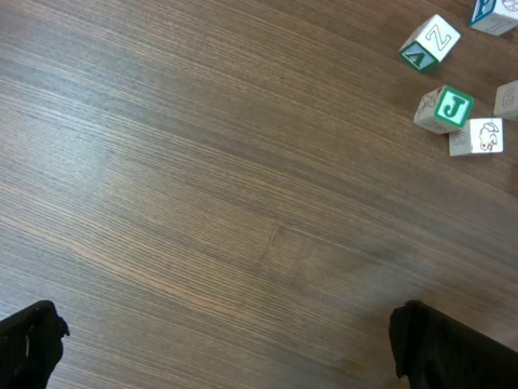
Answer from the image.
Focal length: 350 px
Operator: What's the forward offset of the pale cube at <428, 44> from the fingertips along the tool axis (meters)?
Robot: 0.261 m
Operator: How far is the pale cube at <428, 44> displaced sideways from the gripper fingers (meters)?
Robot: right: 0.173 m
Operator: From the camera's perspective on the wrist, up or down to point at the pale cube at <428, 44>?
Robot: up
